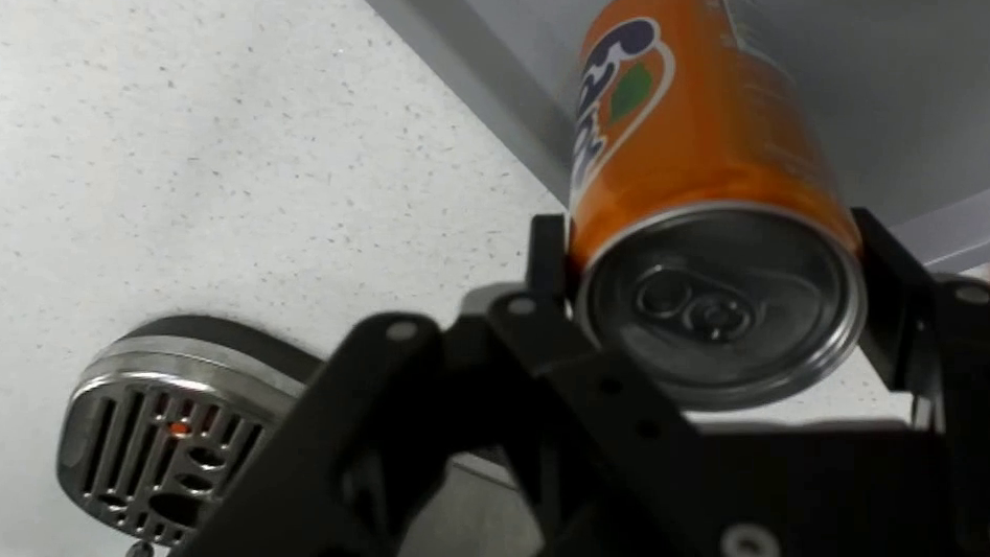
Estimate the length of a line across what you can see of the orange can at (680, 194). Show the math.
Actual span ~ 5.2 cm
Edges: (569, 206), (831, 179)
Span in the image = sqrt((831 - 569)**2 + (206 - 179)**2) = 263 px
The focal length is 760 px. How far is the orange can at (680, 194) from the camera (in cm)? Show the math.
Depth = focal length * actual span / span in the image = 760 * 5.2 / 263 = 15.0 cm
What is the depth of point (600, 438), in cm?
8.3
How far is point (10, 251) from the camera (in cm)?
36.8
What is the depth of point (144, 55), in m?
0.288
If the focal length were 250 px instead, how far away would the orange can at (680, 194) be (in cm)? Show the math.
Depth = focal length * actual span / span in the image = 250 * 5.2 / 263 = 4.9 cm
